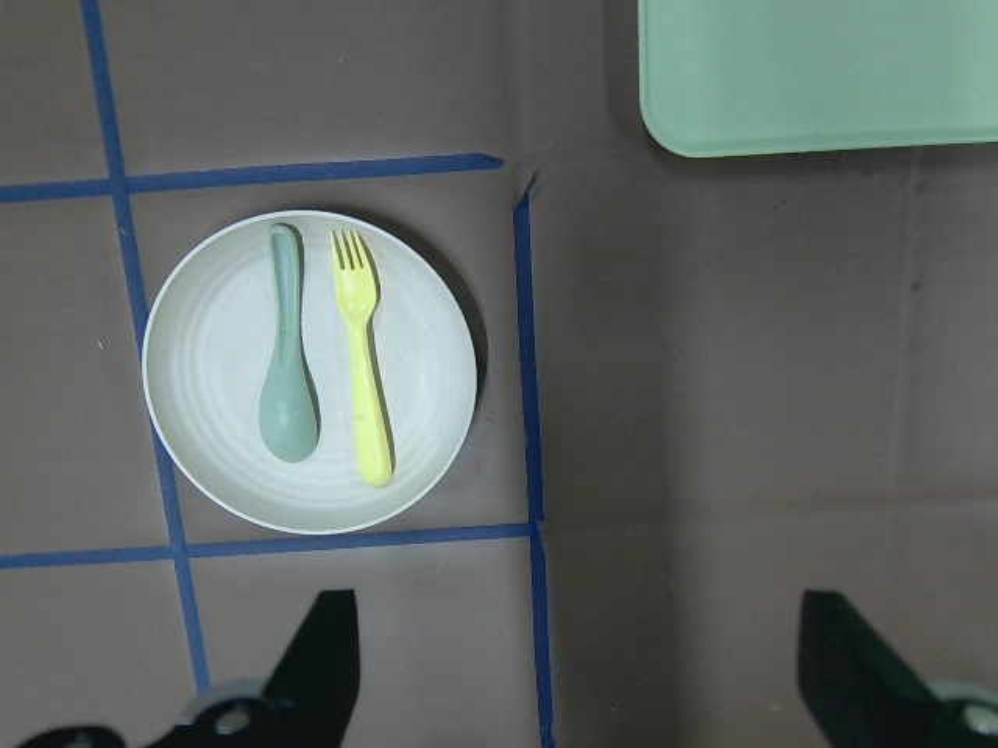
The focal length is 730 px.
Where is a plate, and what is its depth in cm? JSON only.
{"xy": [209, 331], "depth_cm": 45.3}
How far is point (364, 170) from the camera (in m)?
0.433
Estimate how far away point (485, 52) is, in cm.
41.8
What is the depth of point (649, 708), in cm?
52.1
